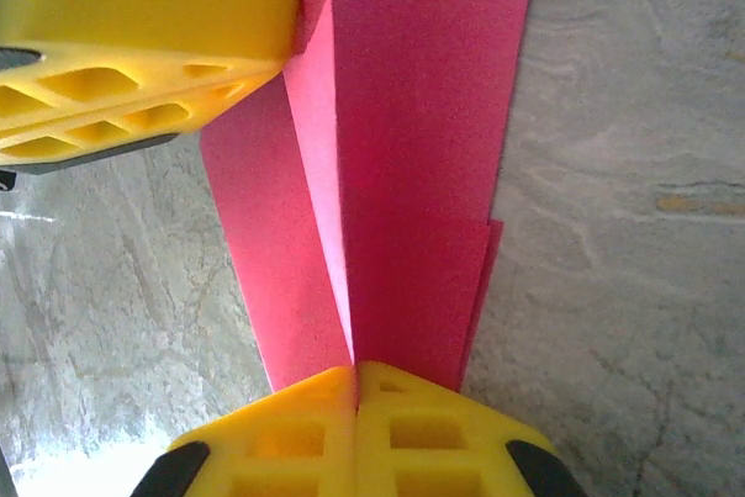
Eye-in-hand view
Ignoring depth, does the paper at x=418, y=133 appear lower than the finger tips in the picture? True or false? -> false
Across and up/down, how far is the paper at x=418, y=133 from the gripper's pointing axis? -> 1.1 centimetres to the right, then 4.6 centimetres up
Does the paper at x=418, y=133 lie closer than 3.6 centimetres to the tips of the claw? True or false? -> false
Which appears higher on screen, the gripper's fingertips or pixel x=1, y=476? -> the gripper's fingertips
